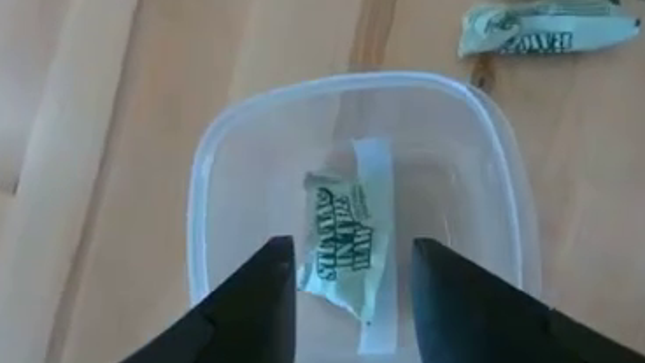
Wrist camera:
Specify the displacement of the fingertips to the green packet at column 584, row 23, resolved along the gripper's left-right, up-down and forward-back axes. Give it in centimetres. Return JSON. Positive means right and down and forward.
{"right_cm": 7.7, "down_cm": -3.6, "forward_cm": 8.3}
